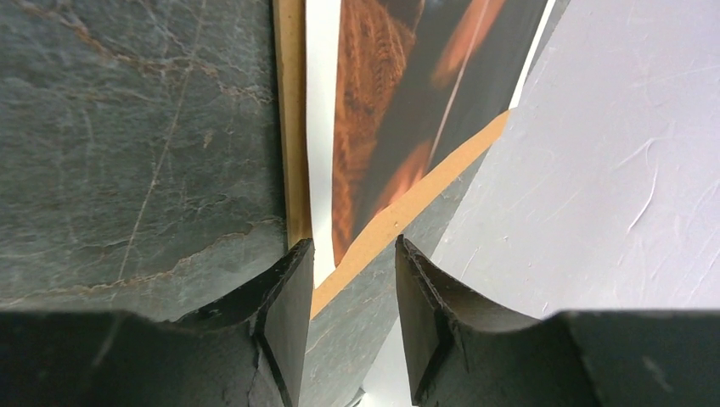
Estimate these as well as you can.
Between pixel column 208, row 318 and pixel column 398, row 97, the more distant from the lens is pixel column 398, row 97.
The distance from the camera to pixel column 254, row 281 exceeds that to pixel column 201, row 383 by two inches.
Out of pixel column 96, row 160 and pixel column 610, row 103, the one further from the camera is pixel column 610, row 103.
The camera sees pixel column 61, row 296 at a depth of four inches.
